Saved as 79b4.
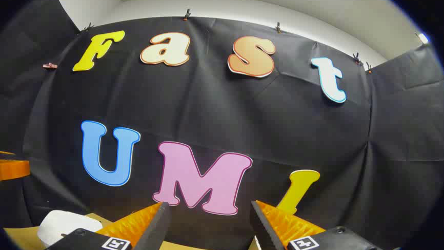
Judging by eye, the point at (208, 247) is 589 mm from the camera.
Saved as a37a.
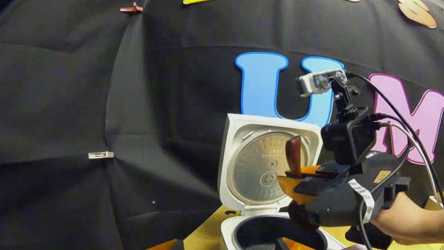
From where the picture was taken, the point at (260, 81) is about 578 mm away.
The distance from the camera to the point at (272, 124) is 373 mm.
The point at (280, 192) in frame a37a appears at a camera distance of 440 mm.
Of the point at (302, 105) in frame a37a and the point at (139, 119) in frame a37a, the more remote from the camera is the point at (139, 119) in frame a37a.
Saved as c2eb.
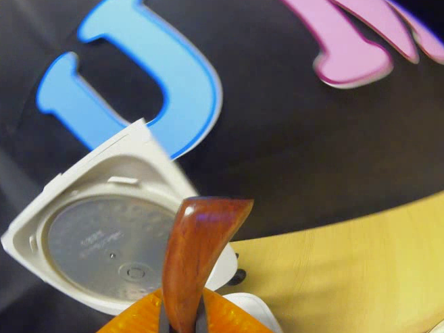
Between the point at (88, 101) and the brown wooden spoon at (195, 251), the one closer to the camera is the brown wooden spoon at (195, 251).
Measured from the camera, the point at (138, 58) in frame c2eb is 239 mm away.
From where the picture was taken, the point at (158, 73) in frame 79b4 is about 605 mm away.
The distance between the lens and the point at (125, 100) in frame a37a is 686 mm.
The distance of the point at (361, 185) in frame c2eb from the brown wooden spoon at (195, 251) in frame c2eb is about 367 mm.
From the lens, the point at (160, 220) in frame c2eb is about 169 mm away.
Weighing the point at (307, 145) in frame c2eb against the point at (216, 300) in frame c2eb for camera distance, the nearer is the point at (216, 300) in frame c2eb.
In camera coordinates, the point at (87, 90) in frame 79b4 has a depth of 531 mm.
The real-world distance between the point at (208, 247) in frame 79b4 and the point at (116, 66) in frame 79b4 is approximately 1070 mm.
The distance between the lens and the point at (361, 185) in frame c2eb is 332 mm.
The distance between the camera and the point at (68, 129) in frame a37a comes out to 493 mm.
